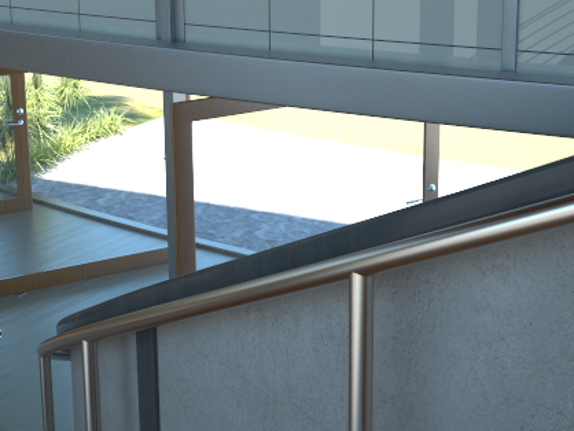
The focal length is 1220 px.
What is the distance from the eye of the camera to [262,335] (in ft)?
7.63

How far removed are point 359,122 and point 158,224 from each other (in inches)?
104

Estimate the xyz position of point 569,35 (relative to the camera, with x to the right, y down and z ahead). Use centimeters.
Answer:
(159, -102, 691)

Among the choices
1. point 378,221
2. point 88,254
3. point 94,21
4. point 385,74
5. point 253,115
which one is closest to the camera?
point 378,221

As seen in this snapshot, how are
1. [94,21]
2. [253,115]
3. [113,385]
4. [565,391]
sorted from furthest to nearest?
[94,21] > [253,115] > [113,385] > [565,391]

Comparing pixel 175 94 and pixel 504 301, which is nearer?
pixel 504 301

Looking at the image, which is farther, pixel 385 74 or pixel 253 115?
pixel 253 115

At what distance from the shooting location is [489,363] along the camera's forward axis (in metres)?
1.87

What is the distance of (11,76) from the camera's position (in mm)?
9572

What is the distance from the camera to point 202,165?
8036mm

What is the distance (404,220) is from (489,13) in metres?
5.44

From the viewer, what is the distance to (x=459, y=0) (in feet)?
23.5

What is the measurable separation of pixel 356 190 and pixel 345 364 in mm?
6753

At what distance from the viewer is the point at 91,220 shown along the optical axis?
1028 centimetres

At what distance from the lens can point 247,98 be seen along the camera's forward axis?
25.5ft

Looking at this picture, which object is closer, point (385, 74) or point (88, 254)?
point (385, 74)

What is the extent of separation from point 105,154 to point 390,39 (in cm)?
354

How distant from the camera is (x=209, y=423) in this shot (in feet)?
8.45

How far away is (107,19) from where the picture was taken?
8644 millimetres

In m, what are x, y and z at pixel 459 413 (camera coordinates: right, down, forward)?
(0.27, 0.31, 1.94)

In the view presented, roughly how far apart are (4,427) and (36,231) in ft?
8.42

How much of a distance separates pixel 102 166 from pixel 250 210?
230cm

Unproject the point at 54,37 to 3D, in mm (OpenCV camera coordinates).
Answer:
(-1665, -1271, 8592)
